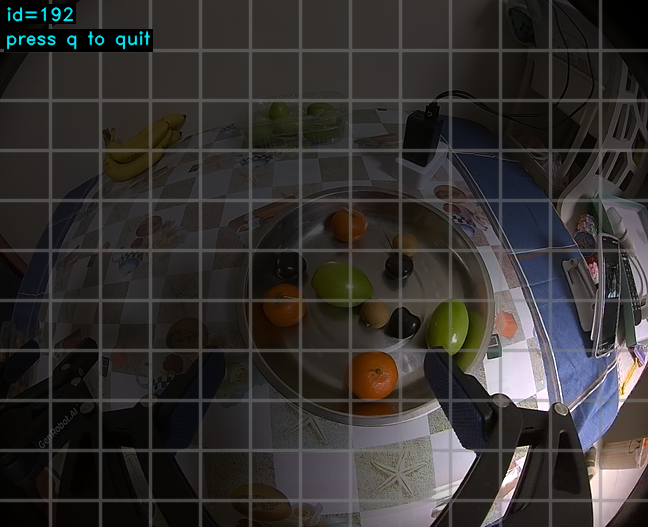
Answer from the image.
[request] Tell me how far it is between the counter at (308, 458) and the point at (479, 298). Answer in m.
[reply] 0.21 meters
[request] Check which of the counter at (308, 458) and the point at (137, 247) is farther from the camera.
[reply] the point at (137, 247)
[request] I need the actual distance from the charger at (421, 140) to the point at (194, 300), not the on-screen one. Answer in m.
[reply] 0.33 meters
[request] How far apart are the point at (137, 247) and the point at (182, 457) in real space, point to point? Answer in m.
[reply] 0.28 meters
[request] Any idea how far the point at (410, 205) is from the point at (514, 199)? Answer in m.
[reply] 0.23 meters
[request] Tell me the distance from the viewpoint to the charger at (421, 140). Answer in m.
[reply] 0.26 meters
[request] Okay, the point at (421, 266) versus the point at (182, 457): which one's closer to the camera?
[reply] the point at (182, 457)
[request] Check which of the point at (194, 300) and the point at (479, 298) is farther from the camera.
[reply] the point at (194, 300)
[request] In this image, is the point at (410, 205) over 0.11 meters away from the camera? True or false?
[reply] true
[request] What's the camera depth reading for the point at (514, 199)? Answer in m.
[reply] 0.30 meters
